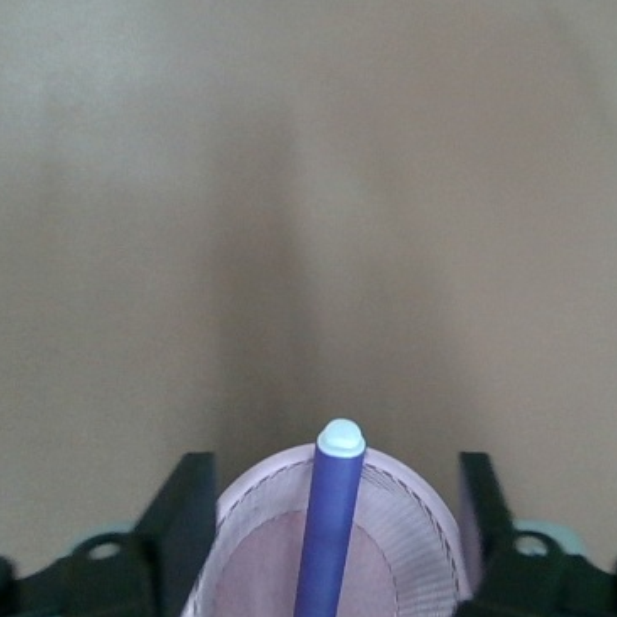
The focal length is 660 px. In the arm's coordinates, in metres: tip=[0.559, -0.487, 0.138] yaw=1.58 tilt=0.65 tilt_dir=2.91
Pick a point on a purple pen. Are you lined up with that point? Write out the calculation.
Purple pen: pixel (332, 535)
Where the gripper would land, going straight down: (317, 513)
Offset right in the image: about 0.006 m
Offset up in the image: about -0.005 m
Image right, in the arm's axes = (cos(yaw), sin(yaw)) = (cos(1.58), sin(1.58)) = (-0.009, 1.000)
Image up, in the arm's axes = (-sin(yaw), cos(yaw)) = (-1.000, -0.009)
Move = offset right * image right + offset up * image up = 0.006 * (-0.009, 1.000) + (-0.005) * (-1.000, -0.009) = (0.005, 0.006) m
New position = tip + move = (0.559, -0.487) + (0.005, 0.006) = (0.564, -0.481) m
Distance to move = sqrt(0.005^2 + 0.006^2) = 0.008 m
Lined up (within 0.02 m)? 0.008 < 0.02, so yes
